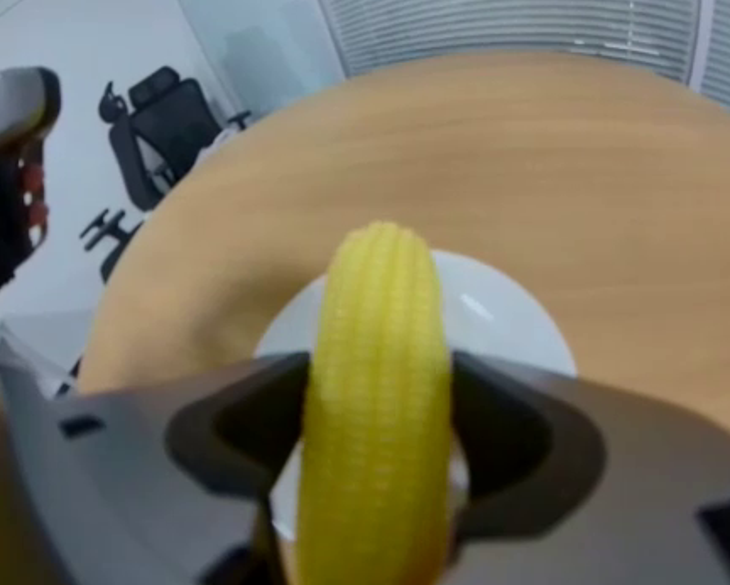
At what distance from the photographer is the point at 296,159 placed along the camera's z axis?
0.295 metres

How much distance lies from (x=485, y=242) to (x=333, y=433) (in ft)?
0.415

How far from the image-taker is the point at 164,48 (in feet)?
2.863

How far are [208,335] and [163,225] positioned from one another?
0.909 feet

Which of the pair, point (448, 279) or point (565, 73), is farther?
point (565, 73)

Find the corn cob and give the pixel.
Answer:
(374, 431)

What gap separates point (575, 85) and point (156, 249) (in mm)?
626

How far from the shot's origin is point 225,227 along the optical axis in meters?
0.250

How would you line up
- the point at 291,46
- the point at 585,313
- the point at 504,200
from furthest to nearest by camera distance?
the point at 291,46, the point at 504,200, the point at 585,313

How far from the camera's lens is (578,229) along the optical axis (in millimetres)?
123

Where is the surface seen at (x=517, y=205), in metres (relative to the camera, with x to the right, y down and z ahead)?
(0.104, -0.055, 0.148)

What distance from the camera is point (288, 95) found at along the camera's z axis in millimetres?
995

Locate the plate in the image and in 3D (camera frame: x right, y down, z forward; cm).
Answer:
[514, 311], at (6.6, 1.1, 10.6)

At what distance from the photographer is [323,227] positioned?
19.7 centimetres

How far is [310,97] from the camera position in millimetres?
540

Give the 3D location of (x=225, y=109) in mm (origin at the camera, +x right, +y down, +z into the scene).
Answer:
(-1027, -1250, 1374)

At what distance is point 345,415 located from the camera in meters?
0.086

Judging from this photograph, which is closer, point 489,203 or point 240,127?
point 489,203
